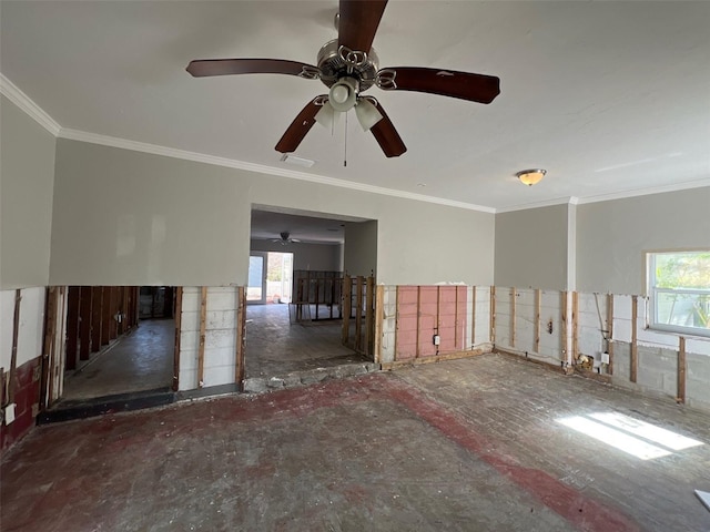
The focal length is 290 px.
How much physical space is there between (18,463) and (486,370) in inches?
209

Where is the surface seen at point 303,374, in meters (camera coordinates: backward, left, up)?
(-3.94, 0.69, -1.45)

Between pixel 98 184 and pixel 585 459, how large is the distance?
523 centimetres

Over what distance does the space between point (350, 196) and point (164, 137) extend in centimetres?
232

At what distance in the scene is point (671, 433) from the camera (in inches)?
117

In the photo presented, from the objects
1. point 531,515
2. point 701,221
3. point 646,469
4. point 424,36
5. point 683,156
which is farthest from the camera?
point 701,221

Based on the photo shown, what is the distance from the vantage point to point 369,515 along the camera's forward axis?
1.86 meters

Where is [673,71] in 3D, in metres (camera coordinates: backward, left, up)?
(-1.75, -1.91, 1.17)

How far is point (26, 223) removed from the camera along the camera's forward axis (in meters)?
2.43

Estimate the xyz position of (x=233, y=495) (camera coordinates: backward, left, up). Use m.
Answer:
(-1.99, 0.83, -1.57)

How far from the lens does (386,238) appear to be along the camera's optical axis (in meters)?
4.68

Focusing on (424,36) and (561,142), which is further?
(561,142)

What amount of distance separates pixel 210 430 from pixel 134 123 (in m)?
2.91

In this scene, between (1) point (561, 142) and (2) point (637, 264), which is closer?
(1) point (561, 142)

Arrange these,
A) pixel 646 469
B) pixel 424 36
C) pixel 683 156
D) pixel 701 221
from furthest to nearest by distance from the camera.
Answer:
pixel 701 221 > pixel 683 156 > pixel 646 469 > pixel 424 36

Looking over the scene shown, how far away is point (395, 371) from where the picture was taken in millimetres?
4562

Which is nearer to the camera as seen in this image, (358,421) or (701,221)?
(358,421)

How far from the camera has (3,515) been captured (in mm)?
1771

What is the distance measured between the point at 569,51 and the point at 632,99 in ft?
2.73

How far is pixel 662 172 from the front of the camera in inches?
135

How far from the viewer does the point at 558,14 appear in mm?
1420

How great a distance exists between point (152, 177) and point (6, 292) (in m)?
1.57

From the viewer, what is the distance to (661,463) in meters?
2.47
